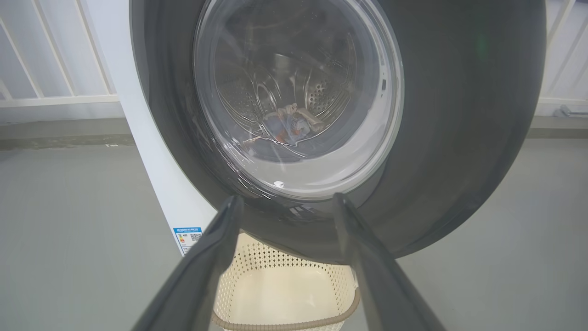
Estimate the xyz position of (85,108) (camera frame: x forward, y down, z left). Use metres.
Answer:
(1.093, -0.263, 1.045)

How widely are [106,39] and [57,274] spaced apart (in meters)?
0.62

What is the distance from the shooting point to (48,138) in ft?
3.36

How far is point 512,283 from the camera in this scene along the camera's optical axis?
538mm

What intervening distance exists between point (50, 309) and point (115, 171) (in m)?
0.56

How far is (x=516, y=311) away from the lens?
47.7 cm

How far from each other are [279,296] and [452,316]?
1.279ft

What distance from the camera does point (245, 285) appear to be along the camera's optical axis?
0.54 metres

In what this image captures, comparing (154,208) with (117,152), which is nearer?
(154,208)

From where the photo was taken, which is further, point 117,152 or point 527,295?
point 117,152

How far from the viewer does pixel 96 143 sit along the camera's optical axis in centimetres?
108.6

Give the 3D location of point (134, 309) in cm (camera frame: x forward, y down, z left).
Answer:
(48.4, 33.3, 35.3)

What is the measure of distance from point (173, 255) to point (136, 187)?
0.38m

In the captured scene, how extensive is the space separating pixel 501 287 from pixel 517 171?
0.76 metres

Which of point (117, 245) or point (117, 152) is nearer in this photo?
point (117, 245)

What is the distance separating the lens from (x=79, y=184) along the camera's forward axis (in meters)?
0.83

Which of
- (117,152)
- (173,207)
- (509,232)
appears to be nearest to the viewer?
(173,207)

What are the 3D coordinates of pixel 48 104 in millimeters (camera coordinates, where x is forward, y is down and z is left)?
(1010, -271, 1170)

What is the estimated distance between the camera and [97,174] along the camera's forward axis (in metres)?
0.88

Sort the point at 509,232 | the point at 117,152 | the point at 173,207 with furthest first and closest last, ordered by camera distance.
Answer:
the point at 117,152
the point at 509,232
the point at 173,207

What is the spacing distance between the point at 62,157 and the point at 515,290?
1722 mm

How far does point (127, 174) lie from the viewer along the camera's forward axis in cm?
89.4

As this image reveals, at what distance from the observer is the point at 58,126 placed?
109.7 cm
